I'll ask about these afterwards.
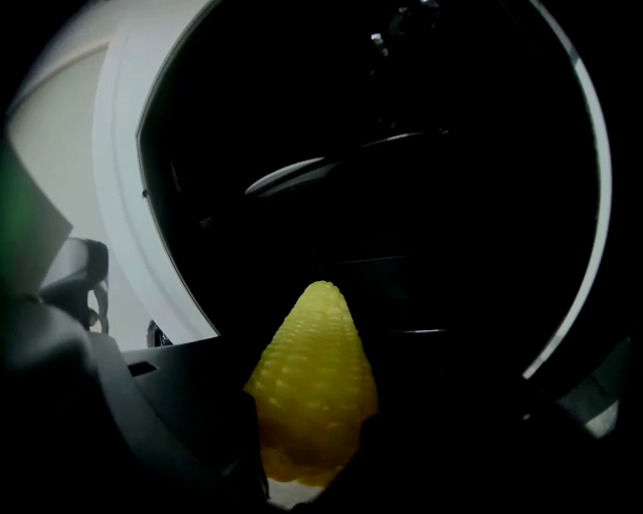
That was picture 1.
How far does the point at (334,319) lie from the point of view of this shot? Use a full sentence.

The range from the camera to the point at (334,319) is 97 mm.

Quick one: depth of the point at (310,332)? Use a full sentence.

From the lens, the point at (310,332) is about 85 mm away.

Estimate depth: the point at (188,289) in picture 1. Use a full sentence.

The point at (188,289) in picture 1 has a depth from the camera of 167 mm.

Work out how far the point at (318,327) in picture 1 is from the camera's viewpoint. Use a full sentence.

The scene depth at the point at (318,327) in picture 1 is 90 mm.

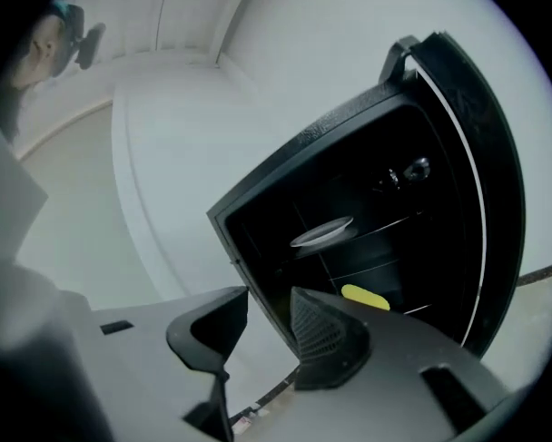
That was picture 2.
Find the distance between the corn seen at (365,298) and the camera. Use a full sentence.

The distance from the camera to the corn seen at (365,298) is 266 mm.

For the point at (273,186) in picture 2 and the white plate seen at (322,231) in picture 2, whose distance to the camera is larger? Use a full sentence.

Out of the point at (273,186) in picture 2 and the white plate seen at (322,231) in picture 2, the one further from the camera is the white plate seen at (322,231) in picture 2.

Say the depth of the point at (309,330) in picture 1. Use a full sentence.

The distance from the camera to the point at (309,330) in picture 1 is 86 mm.

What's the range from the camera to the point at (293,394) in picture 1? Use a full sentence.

In camera coordinates, the point at (293,394) in picture 1 has a depth of 50 mm.

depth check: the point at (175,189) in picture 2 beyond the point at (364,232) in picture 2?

Yep

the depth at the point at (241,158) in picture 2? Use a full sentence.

Looking through the camera, the point at (241,158) in picture 2 is about 771 mm away.

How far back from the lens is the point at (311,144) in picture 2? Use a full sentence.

As far as I can tell, the point at (311,144) in picture 2 is 141 mm from the camera.

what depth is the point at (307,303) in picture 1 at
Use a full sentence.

The range from the camera to the point at (307,303) in picture 1 is 109 mm.

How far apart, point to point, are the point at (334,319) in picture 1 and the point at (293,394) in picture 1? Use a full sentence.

A string stretched from the point at (334,319) in picture 1 to the point at (293,394) in picture 1 would measure 53 mm.

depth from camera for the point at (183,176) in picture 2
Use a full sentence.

Along the camera's viewing axis, the point at (183,176) in picture 2 is 589 mm out.

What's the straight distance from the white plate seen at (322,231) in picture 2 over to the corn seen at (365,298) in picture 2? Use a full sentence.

The distance of the white plate seen at (322,231) in picture 2 from the corn seen at (365,298) in picture 2 is about 193 mm.

